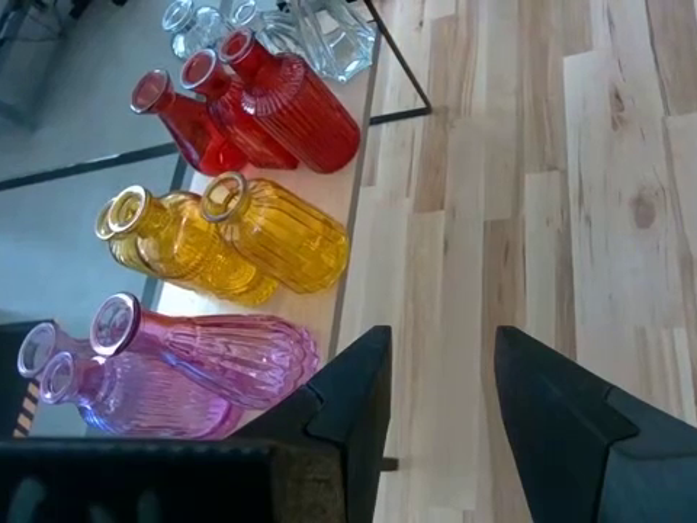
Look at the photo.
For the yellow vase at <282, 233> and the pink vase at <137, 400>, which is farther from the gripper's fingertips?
the pink vase

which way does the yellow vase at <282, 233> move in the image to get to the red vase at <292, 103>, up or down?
up

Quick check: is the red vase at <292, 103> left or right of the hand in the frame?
left

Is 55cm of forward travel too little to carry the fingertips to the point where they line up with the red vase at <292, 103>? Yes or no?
no

